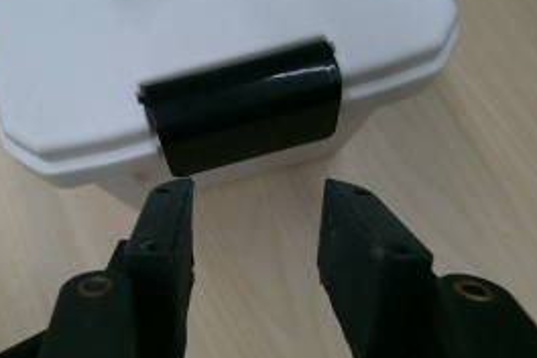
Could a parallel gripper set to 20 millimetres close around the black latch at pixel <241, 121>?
No
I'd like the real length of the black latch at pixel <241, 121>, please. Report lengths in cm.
6.6
